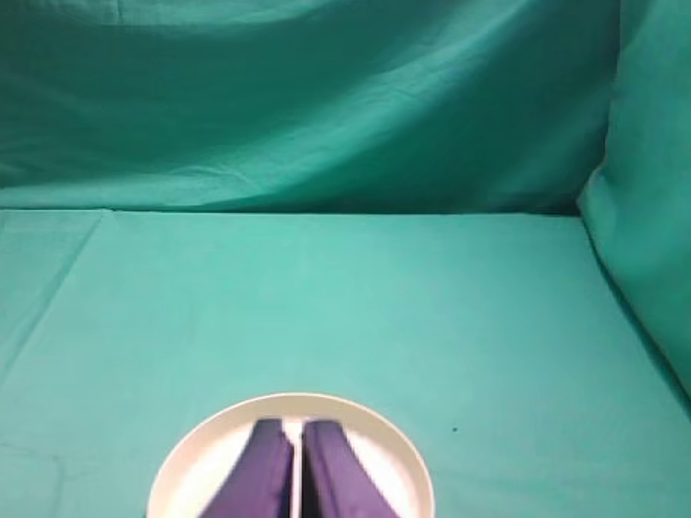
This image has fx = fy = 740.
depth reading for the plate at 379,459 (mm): 533
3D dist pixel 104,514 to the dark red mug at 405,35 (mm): Not found
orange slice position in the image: Can't see any orange slice
